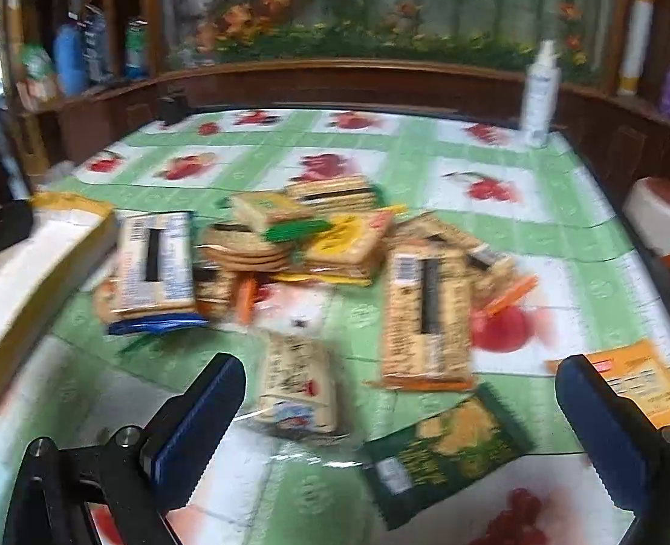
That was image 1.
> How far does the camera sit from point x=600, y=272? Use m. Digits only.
0.277
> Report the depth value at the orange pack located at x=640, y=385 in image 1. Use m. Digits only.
0.168
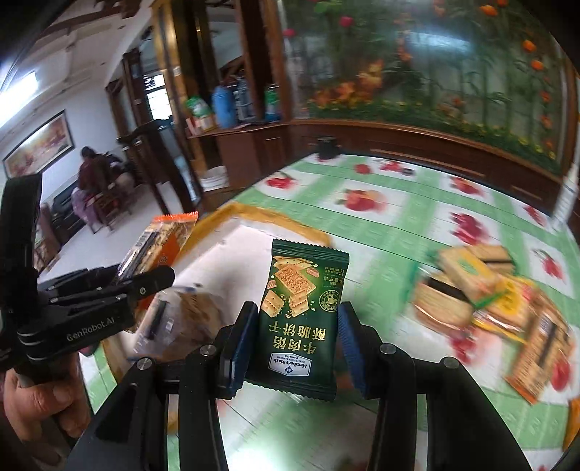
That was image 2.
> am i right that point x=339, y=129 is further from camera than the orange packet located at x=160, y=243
Yep
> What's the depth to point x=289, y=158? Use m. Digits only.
1.457
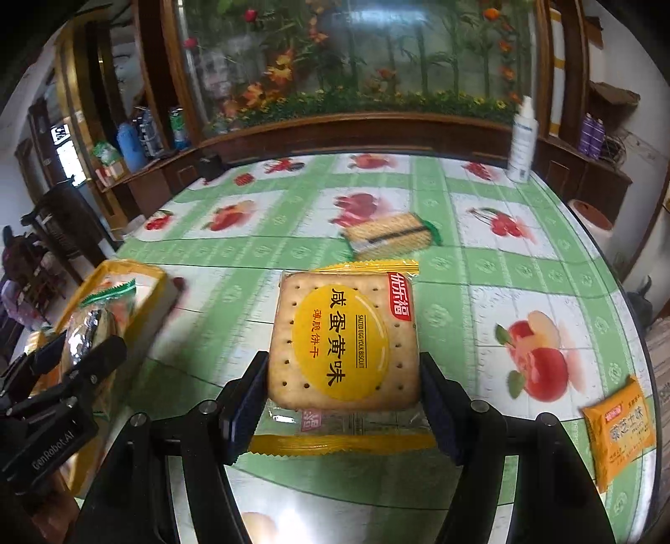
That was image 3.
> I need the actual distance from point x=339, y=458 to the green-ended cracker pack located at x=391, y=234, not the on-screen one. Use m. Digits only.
0.210
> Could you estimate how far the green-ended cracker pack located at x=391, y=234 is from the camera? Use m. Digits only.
0.259
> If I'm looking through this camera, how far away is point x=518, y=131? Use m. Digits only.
0.307
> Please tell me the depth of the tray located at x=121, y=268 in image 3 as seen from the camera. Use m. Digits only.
0.269
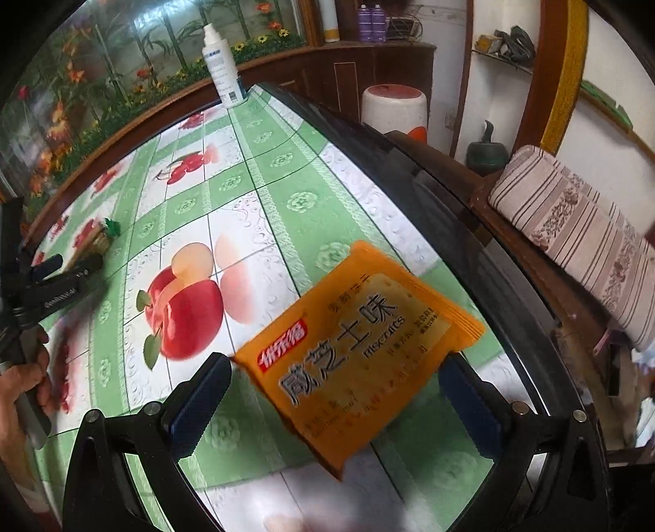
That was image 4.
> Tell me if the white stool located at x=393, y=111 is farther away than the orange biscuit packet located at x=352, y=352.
Yep
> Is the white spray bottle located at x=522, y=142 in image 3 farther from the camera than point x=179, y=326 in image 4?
Yep
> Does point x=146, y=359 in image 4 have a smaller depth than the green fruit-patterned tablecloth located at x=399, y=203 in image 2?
Yep
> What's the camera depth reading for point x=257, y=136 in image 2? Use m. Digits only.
1.328
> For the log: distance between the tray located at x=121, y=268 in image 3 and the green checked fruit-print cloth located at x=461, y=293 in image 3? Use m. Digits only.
0.429
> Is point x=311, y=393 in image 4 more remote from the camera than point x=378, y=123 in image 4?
Nope
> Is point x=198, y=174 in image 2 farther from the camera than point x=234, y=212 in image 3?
Yep
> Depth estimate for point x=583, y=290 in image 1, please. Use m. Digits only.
0.266
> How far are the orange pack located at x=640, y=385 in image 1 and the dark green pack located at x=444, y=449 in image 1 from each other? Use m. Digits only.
0.135
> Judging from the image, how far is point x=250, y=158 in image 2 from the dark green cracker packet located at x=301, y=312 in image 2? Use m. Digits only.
1.531
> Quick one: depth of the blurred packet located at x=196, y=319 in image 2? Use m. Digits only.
0.193
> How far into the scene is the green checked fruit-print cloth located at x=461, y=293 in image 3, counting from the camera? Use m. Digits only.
0.221
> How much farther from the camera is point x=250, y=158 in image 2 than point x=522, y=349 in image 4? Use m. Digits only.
1.358
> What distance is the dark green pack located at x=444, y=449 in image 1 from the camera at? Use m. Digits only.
0.179
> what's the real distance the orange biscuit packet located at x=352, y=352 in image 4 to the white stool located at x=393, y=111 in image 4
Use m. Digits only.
0.999
